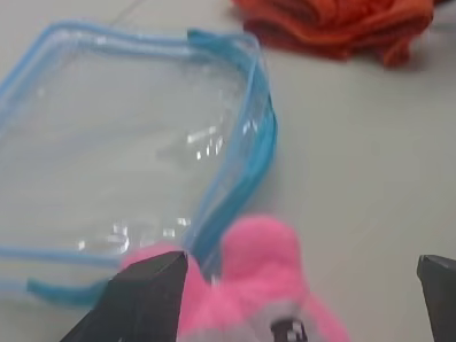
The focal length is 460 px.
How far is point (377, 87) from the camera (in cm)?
36.3
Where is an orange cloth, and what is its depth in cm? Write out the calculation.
Position in the image: (335, 9)
Opposite edges: (245, 13), (432, 13)
Span in the image = 432 - 245 = 187 px
Physical span ≈ 17.2 cm
Distance = focal length × physical span / span in the image = 460 × 17.2 / 187 = 42.3 cm
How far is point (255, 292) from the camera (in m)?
0.19
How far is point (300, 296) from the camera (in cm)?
19.3
